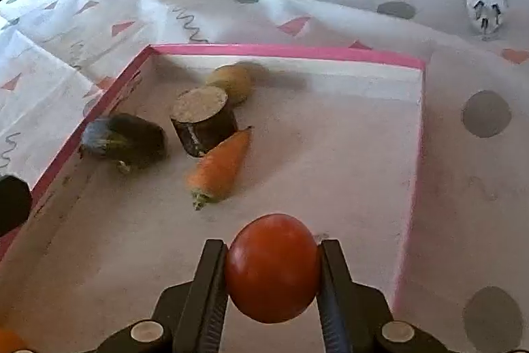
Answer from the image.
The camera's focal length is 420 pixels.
Before I do anything, I need to know how wide the tomato is. -> 24 mm
how far is the tomato at column 274, row 268 from the tray at column 109, row 277 in real life -> 125 mm
Along the viewing direction, how far away is the tray? -> 188 mm
